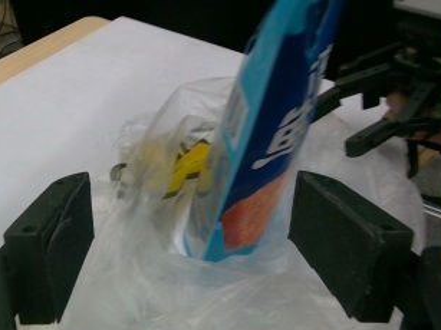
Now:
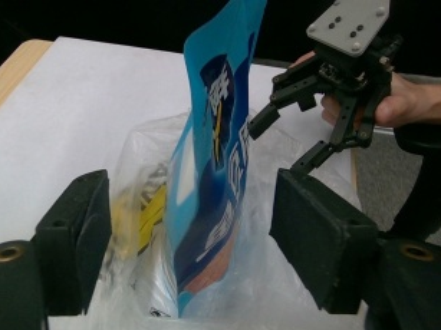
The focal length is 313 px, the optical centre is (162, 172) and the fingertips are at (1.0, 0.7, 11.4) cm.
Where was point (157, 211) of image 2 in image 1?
[193, 162]
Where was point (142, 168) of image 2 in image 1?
[186, 118]
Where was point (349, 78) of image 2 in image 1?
[430, 61]
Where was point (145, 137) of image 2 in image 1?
[195, 94]
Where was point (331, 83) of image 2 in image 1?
[406, 69]
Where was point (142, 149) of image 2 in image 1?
[189, 104]
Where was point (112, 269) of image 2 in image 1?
[137, 197]
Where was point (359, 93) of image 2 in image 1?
[439, 79]
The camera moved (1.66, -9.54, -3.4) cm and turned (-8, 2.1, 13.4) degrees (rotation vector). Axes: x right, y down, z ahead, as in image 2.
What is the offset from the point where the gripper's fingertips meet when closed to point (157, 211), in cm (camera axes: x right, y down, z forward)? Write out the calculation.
Match in image 1: (193, 162)
Lens distortion: small
Corrected for the turn = (193, 162) rotated by (8, -2.1, -13.4) degrees = (174, 113)
Disparity in y = 113 - 211 = -98 px
Pixels from centre = 113 - 172 = -59 px
Depth = (focal length × move down - pixels from centre × move ahead) / disparity = (313 × (-9.54) - (-59) × (-3.4)) / (-98) = (-2986.02 - 200.6) / (-98) = -3186.62 / (-98) = 32.5 cm
Right of the camera = (x - centre x) × depth / focal length = (157 - 162) × 32.5 / 313 = -0.5 cm
Down from the camera = (y - centre y) × depth / focal length = (211 - 172) × 32.5 / 313 = 4.0 cm
Offset = (right, down, depth) - fingertips = (-0.5, 4.0, 32.5) - (1.0, 0.7, 11.4) = (-1.5, 3.3, 21.1) cm
Between the fingers? no
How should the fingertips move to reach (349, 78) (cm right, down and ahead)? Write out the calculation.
Match in image 1: (430, 61)
Lens distortion: small
Corrected for the turn = (430, 61) rotated by (8, -2.1, -13.4) degrees = (391, -49)
Disparity in y = -49 - 78 = -127 px
Pixels from centre = -49 - 172 = -221 px
Depth = (focal length × move down - pixels from centre × move ahead) / disparity = (313 × (-9.54) - (-221) × (-3.4)) / (-127) = (-2986.02 - 751.4) / (-127) = -3737.42 / (-127) = 29.4 cm
Right of the camera ≈ 17.7 cm
Down from the camera ≈ -8.9 cm
Offset = (right, down, depth) - fingertips = (17.7, -8.9, 29.4) - (1.0, 0.7, 11.4) = (16.7, -9.6, 18.0) cm
Between the fingers? no
